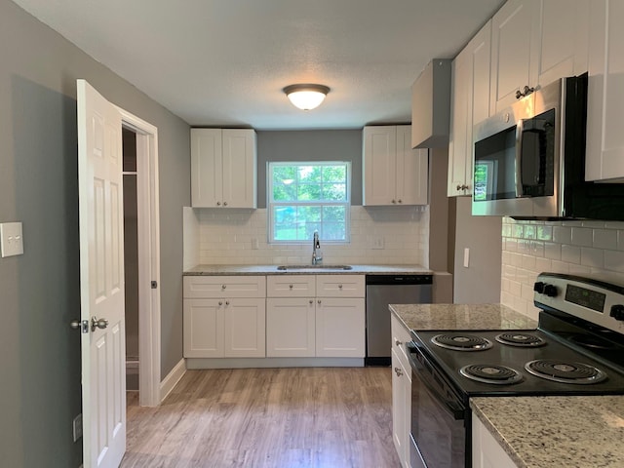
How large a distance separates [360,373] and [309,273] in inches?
39.4

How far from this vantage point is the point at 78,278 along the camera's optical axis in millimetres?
2143

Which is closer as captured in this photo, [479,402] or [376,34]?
[479,402]

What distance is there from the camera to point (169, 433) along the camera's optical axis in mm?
2746

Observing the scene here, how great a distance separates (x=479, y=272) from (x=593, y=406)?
1.60 metres

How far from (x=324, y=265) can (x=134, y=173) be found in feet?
6.57

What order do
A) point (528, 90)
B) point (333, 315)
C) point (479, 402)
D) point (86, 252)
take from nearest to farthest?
point (479, 402)
point (528, 90)
point (86, 252)
point (333, 315)

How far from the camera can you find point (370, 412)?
3.00 meters

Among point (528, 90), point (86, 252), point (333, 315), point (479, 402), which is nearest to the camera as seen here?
point (479, 402)

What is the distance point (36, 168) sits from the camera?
1811mm

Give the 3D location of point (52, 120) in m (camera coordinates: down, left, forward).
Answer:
(-0.52, 1.19, 1.92)

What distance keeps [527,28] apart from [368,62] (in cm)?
102

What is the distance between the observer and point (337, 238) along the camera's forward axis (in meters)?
4.49

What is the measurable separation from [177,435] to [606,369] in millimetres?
2434

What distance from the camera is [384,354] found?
388 centimetres

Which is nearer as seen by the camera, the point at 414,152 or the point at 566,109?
the point at 566,109

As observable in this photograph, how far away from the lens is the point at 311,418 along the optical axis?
9.64ft

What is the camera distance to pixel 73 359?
82.7 inches

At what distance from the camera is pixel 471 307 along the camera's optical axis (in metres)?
2.26

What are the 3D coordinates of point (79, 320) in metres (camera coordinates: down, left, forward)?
(0.44, 1.19, 2.16)

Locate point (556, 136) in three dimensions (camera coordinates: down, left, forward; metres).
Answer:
(-0.28, -0.70, 1.21)

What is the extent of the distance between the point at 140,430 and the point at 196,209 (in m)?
2.22
